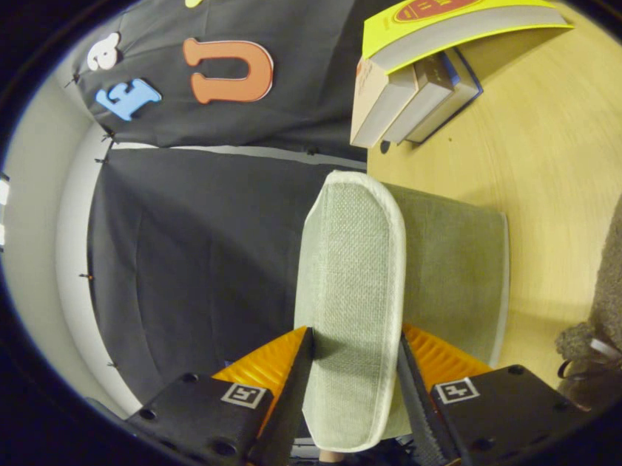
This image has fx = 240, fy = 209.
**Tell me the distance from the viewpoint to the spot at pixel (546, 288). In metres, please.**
Around 0.124m

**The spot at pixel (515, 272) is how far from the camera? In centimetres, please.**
Around 16.5cm

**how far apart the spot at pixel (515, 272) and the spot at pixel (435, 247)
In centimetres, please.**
Around 11.0cm

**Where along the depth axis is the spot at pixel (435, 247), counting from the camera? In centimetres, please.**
Around 14.9cm

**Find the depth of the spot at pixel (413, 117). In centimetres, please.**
Around 27.6cm

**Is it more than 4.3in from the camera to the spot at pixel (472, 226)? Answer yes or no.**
Yes

